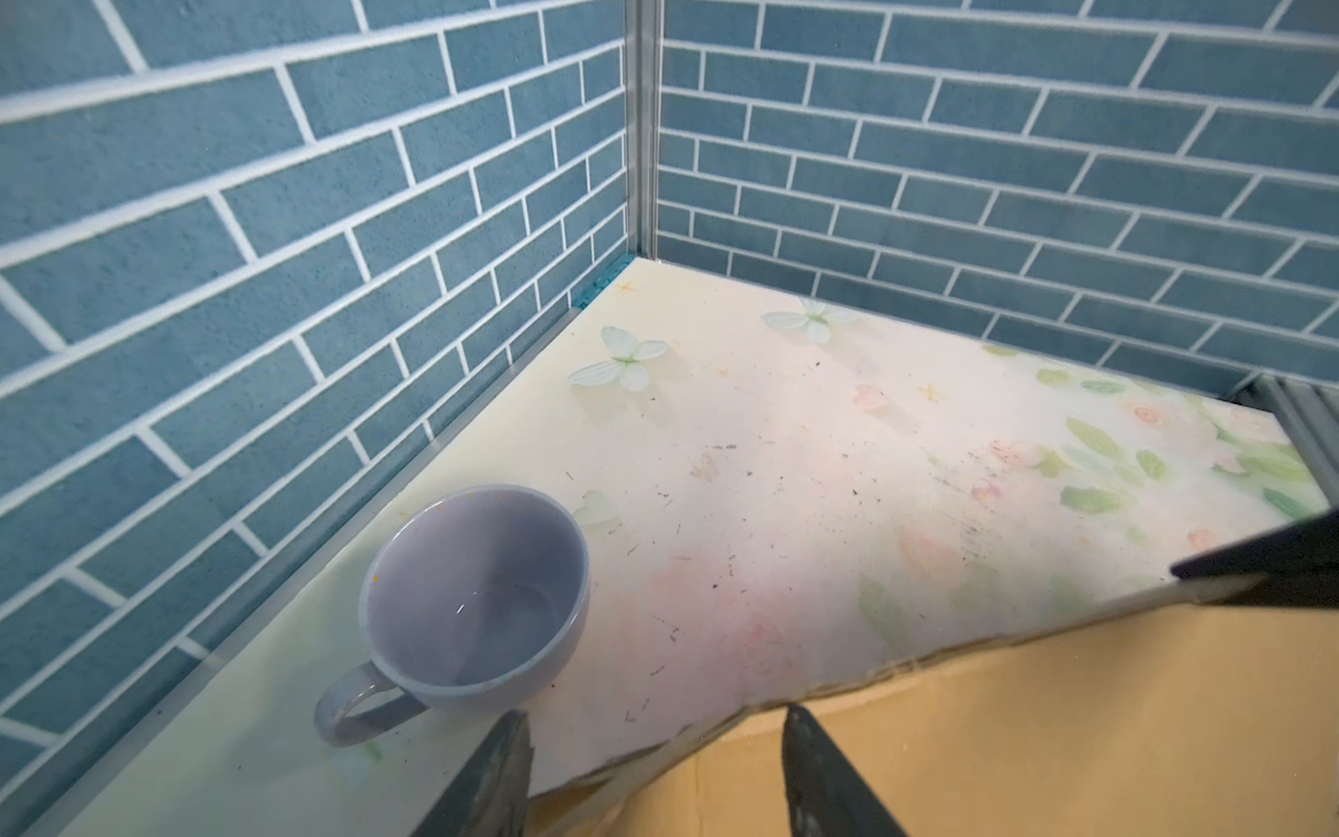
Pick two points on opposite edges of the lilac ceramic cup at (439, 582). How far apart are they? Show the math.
Physical size: about 10.9 cm
Opposite edges: (423, 510), (467, 706)
Size in pixels = sqrt((467 - 423)^2 + (706 - 510)^2) = 201 px
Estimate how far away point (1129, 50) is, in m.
0.411
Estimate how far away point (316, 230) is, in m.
0.294
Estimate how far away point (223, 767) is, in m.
0.258
